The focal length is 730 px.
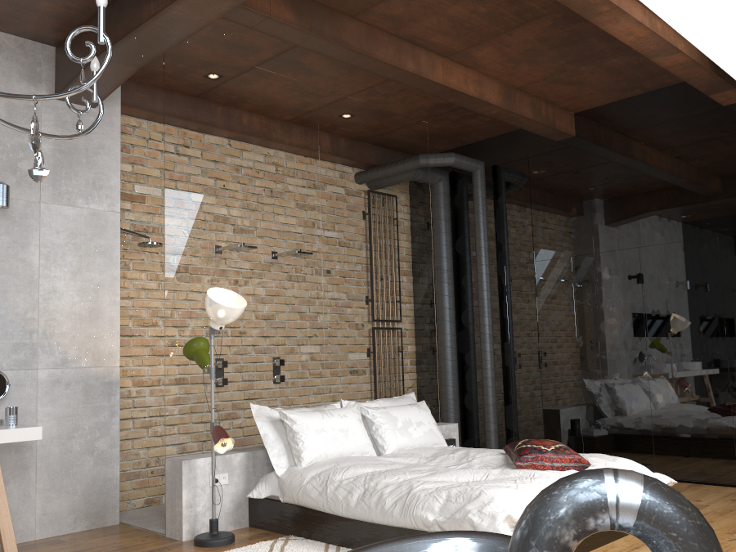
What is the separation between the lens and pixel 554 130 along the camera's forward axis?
22.0 feet

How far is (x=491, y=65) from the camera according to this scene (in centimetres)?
572

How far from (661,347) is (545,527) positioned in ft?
18.2

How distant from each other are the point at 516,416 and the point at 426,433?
188 cm

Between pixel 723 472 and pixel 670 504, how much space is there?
5388 mm

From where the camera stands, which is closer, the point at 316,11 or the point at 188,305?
the point at 316,11

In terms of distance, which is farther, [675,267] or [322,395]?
[675,267]

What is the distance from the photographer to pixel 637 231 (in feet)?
21.0

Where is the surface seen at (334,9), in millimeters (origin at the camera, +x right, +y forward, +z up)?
(-220, 4735, 1732)

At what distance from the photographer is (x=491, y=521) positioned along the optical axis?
346 centimetres

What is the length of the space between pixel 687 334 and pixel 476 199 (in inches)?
94.9

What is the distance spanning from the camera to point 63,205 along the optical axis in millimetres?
5064

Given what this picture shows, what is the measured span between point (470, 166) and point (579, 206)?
1151mm

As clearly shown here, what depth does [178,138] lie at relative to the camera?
16.6 ft

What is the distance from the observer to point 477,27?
199 inches

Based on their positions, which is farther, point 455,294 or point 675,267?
point 455,294

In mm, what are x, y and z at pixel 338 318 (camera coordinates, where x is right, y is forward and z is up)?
(-244, 5934, -348)

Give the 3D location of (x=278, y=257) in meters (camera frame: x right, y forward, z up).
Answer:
(-0.69, 5.56, 0.14)

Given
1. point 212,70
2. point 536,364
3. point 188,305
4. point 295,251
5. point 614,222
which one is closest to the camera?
point 188,305

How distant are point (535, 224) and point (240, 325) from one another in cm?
332

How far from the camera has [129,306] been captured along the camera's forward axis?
227 inches

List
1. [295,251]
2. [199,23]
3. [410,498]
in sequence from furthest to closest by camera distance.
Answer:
[295,251] > [199,23] > [410,498]

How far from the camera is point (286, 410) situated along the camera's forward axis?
491 centimetres
